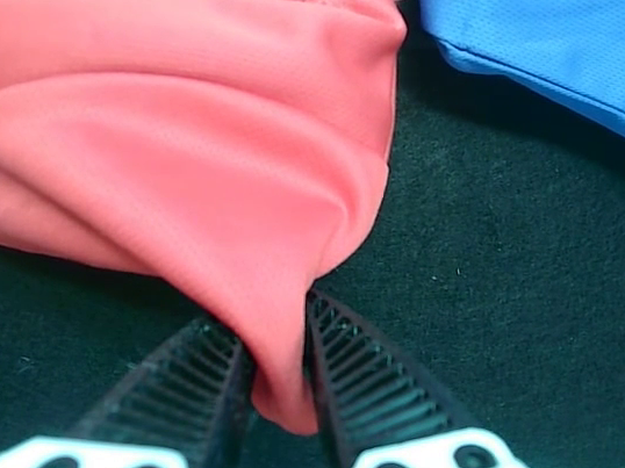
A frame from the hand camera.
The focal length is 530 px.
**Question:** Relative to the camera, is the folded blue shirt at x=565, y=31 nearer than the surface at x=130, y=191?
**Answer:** No

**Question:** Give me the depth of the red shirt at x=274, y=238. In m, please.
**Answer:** 0.129 m

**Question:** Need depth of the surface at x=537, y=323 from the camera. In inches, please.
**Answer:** 8.2 in

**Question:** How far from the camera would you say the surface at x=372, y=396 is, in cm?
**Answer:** 9.4 cm

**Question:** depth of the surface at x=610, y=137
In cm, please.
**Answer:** 19.2 cm

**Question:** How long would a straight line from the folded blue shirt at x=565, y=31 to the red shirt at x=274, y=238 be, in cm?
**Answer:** 10.1 cm

